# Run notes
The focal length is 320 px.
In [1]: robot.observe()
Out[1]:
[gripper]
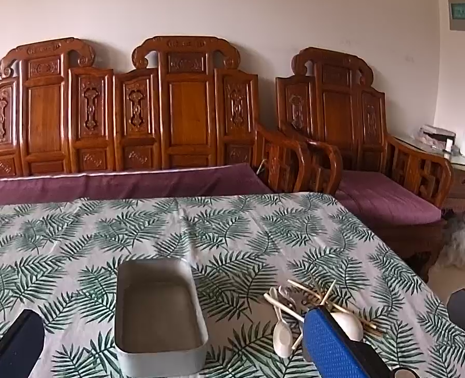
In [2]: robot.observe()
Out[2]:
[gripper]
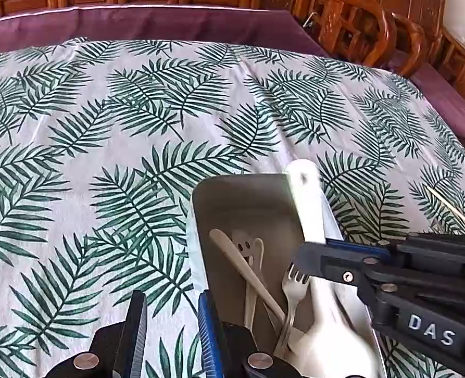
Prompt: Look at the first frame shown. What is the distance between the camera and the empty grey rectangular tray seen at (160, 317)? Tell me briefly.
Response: Somewhere near 0.461 meters.

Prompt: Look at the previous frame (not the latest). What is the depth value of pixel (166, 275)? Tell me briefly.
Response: Approximately 0.533 meters.

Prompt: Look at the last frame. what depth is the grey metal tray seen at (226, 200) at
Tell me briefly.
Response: It's roughly 0.284 meters from the lens.

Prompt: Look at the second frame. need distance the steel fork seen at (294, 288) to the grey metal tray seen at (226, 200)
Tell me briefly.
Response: It's about 0.096 meters.

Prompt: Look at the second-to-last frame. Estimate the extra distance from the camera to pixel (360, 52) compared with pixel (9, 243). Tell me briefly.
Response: 1.057 meters, approximately.

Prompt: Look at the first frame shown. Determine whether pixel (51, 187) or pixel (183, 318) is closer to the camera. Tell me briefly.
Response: Pixel (183, 318), I think.

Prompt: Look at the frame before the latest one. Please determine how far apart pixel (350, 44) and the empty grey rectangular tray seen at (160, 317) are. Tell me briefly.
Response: Roughly 1.750 meters in a straight line.

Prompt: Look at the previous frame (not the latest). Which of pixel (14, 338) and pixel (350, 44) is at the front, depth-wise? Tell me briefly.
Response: Pixel (14, 338) is closer to the camera.

